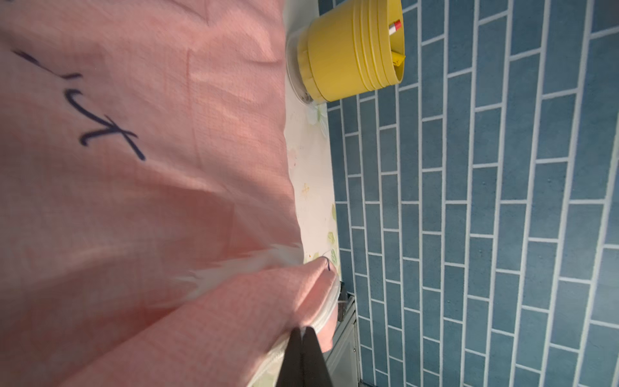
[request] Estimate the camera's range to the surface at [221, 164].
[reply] approximately 14.1 cm
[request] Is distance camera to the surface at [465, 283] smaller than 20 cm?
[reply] no
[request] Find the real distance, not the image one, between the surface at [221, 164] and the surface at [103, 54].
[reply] approximately 7.0 cm
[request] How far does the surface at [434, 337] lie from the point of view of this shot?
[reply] approximately 52.3 cm
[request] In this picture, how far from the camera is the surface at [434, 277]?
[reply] approximately 49.0 cm
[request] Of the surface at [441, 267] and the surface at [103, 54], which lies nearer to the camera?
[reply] the surface at [103, 54]
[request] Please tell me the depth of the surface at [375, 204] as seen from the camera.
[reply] approximately 52.6 cm
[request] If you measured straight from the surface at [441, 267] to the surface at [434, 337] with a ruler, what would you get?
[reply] approximately 17.8 cm
